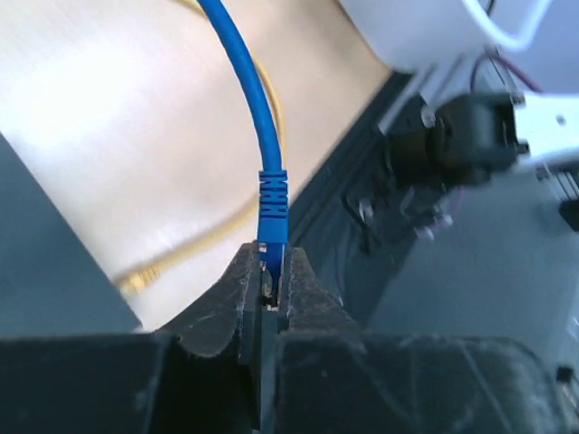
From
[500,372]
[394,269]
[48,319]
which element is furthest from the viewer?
[394,269]

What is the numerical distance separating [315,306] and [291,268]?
28mm

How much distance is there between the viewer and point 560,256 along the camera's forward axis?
746mm

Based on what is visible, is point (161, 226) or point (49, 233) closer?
point (49, 233)

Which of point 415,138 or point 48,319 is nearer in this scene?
point 48,319

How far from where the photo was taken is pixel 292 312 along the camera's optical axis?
87 millimetres

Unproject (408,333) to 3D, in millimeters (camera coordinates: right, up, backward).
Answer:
(138, -134, -503)

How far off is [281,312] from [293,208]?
33.7cm

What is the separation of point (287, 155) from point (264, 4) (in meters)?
0.154

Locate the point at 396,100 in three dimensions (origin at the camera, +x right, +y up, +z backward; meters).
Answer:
(0.132, 0.144, -0.530)

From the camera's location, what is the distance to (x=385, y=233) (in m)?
0.490

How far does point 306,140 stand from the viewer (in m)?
0.442

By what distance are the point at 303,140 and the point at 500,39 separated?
211mm

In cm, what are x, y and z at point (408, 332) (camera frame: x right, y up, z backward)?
(13.8, -13.3, -50.3)

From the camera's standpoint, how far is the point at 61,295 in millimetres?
280

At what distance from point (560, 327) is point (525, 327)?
114mm

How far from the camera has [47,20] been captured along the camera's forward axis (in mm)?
310

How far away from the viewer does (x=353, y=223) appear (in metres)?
0.466

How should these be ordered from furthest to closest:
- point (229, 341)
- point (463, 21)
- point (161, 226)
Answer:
point (463, 21) → point (161, 226) → point (229, 341)

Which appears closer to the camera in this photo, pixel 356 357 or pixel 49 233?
pixel 356 357

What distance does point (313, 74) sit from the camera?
456 millimetres

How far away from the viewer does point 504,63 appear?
689 mm

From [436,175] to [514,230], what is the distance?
302mm
